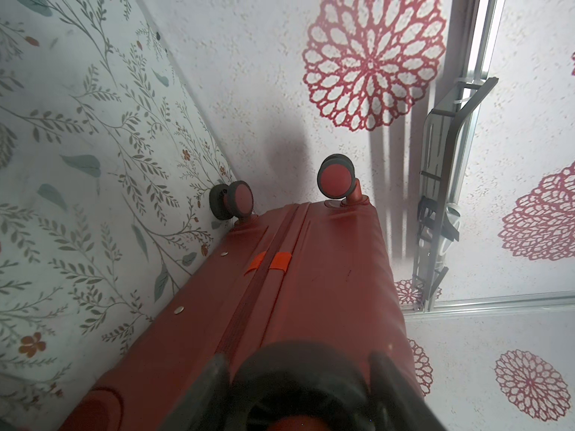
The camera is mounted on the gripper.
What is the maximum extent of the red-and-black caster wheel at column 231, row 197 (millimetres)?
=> About 67 millimeters, I think.
